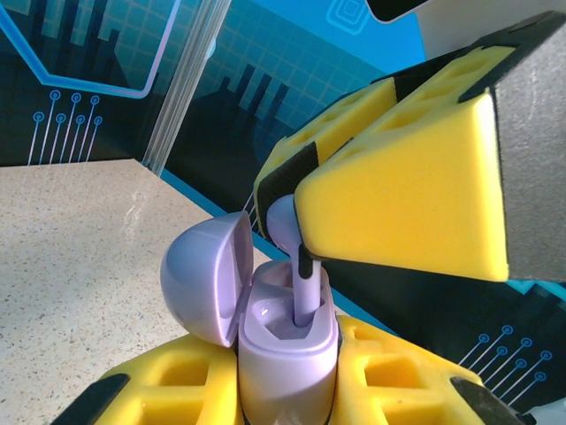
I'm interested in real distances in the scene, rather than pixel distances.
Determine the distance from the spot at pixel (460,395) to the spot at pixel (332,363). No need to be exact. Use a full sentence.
Between the spot at pixel (460,395) and the spot at pixel (332,363), the distance is 1 inch.

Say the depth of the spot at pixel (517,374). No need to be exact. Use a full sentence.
From the viewpoint of this photo, the spot at pixel (517,374) is 25 inches away.

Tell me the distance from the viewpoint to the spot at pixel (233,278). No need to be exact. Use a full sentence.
The camera depth at the spot at pixel (233,278) is 3 inches.

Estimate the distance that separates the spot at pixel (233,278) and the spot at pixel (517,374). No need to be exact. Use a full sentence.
Going straight from the spot at pixel (233,278) to the spot at pixel (517,374) covers 30 inches.

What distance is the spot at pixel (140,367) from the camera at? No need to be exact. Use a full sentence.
The z-distance from the camera to the spot at pixel (140,367) is 3 inches.

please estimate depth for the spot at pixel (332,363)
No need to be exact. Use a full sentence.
As far as I can tell, the spot at pixel (332,363) is 3 inches from the camera.

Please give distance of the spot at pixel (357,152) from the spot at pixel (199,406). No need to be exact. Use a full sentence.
The straight-line distance between the spot at pixel (357,152) and the spot at pixel (199,406) is 2 inches.

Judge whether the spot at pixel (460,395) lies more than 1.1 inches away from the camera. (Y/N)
Y

